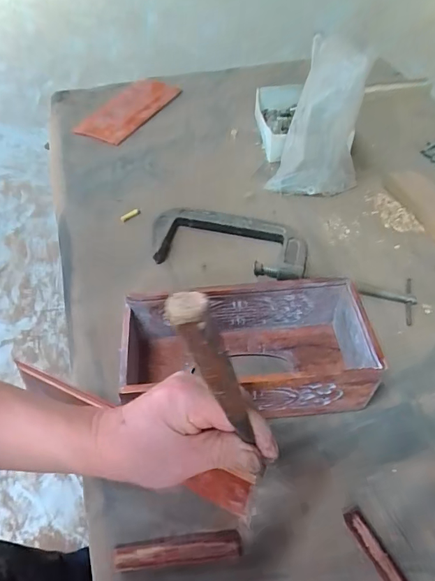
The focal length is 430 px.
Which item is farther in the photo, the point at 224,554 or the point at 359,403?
the point at 359,403

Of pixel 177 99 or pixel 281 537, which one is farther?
pixel 177 99

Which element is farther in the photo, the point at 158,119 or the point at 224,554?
the point at 158,119

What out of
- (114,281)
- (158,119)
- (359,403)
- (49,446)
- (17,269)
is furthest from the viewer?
(17,269)

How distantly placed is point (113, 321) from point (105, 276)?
9.5 cm

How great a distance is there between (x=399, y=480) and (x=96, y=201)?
593 mm

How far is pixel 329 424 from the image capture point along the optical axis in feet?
1.580

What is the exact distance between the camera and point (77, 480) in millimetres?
1238

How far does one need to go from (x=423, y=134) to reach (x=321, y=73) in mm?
344

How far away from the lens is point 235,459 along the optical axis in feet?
0.936

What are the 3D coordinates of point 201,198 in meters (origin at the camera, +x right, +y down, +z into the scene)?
(-0.028, -0.157, 0.731)

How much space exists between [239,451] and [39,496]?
44.87 inches

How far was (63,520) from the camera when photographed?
1.138 metres

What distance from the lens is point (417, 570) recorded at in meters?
0.394

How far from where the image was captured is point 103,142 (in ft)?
2.768

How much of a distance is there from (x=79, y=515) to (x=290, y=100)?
1.168 meters

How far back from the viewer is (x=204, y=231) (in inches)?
26.65

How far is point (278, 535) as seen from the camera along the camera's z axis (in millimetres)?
410

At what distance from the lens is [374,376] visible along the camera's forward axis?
1.399 ft

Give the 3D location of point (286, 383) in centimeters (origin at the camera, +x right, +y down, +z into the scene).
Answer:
(6.8, 9.2, 42.0)

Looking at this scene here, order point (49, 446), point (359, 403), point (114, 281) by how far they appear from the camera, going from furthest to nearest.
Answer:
point (114, 281), point (359, 403), point (49, 446)

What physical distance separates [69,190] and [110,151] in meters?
0.142

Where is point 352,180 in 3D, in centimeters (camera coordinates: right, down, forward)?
(23.6, -19.2, 74.4)
